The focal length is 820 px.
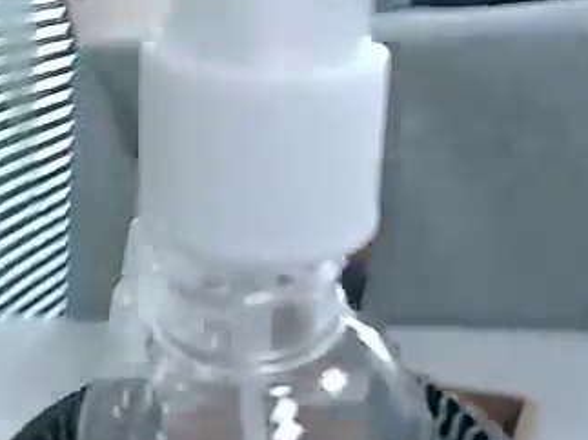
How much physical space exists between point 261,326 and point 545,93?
413 millimetres

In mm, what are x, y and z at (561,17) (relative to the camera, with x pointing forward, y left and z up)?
(450, -142, 107)

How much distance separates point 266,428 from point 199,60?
39mm

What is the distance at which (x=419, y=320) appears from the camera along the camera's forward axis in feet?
1.78

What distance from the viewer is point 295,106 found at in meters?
0.07

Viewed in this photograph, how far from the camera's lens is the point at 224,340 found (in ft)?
0.28

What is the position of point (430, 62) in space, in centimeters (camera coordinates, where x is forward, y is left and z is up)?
(47.4, -7.7, 8.9)

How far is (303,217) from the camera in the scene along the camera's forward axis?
7.7cm

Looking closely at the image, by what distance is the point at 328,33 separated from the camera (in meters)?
0.07

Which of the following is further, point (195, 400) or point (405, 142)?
point (405, 142)

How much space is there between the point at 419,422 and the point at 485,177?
0.41 m

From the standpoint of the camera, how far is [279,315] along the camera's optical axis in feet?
0.28

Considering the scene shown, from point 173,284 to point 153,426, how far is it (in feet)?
0.06

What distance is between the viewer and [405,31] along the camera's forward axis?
1.548 ft

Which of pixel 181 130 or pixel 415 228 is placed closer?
pixel 181 130

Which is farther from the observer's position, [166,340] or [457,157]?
[457,157]

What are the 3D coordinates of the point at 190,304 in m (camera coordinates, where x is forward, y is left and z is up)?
(0.087, 0.011, -0.009)

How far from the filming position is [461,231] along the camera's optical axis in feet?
1.67

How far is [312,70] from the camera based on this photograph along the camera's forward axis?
7.4 centimetres
